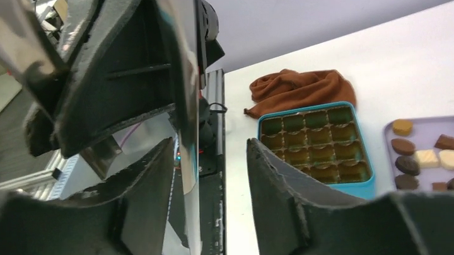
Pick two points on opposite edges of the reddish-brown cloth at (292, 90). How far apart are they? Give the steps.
Actual size ~ 22.3 cm
Opposite edges: (251, 96), (350, 83)
Apparent size = sqrt((350 - 251)**2 + (96 - 83)**2) = 100 px
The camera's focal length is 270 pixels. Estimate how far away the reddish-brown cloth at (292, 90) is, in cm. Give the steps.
Distance = focal length * actual size / apparent size = 270 * 22.3 / 100 = 60.2 cm
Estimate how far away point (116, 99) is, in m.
0.123
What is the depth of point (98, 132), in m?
0.110
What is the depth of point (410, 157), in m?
0.443
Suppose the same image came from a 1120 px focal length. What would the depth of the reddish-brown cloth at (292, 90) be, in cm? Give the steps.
Distance = focal length * actual size / apparent size = 1120 * 22.3 / 100 = 249.8 cm
